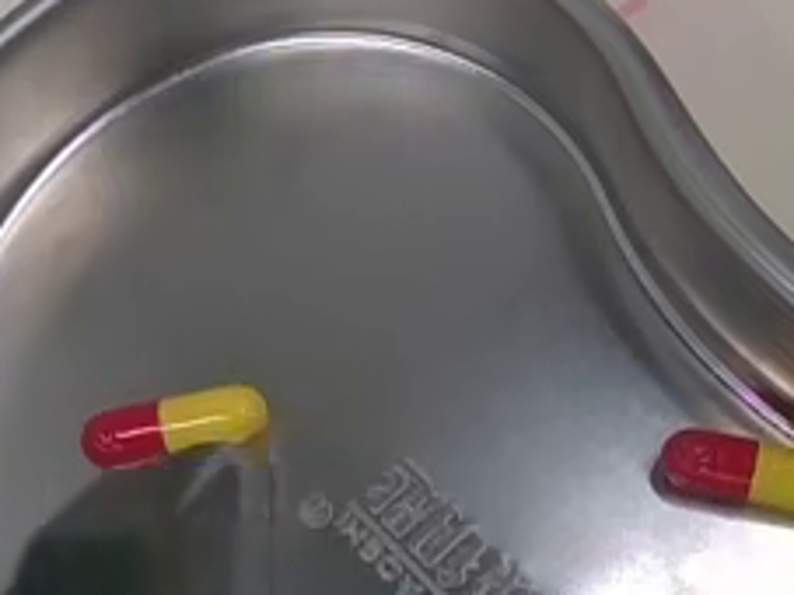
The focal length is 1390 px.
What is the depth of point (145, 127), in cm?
19.9
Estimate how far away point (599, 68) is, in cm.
17.7
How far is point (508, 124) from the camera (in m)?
0.188
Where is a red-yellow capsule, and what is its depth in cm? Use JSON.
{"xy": [232, 425], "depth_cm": 17.1}
